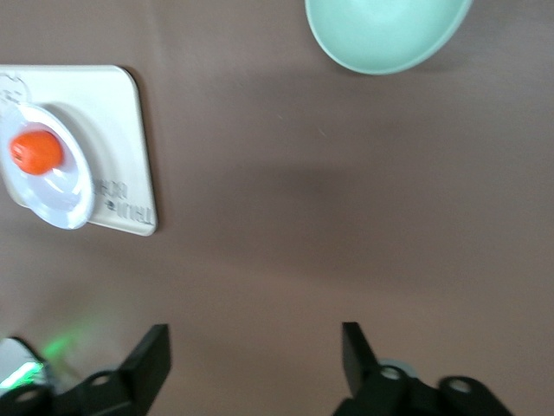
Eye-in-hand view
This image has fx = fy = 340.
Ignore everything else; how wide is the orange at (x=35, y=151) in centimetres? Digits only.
7.4
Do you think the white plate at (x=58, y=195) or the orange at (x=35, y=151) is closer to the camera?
orange
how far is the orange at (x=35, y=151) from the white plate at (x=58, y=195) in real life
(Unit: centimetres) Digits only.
12.3
